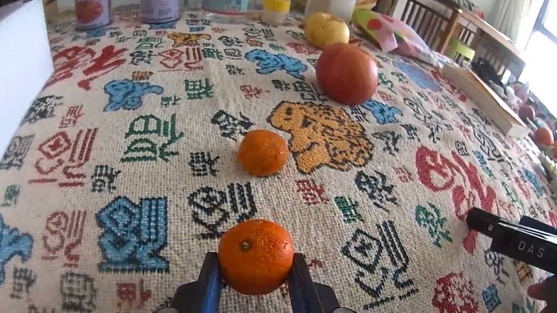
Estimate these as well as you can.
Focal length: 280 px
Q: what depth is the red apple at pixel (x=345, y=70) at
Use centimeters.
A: 24.1 centimeters
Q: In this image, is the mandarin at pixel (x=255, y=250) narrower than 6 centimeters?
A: yes
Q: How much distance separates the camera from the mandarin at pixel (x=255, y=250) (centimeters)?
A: 10.5 centimeters
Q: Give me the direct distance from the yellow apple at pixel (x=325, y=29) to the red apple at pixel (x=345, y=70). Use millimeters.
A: 150 millimeters
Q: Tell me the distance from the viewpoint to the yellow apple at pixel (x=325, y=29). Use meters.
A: 0.340 meters
